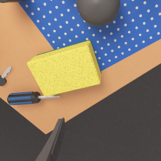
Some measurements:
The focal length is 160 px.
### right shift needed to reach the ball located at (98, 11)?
nope

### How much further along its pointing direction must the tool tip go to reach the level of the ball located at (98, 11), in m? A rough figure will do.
Roughly 0.10 m.

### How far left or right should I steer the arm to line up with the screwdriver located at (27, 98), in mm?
148 mm left.

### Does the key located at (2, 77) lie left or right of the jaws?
Left, I think.

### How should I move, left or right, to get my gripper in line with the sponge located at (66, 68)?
Going by the photo, left.

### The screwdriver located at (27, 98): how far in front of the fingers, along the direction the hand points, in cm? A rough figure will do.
14 cm.

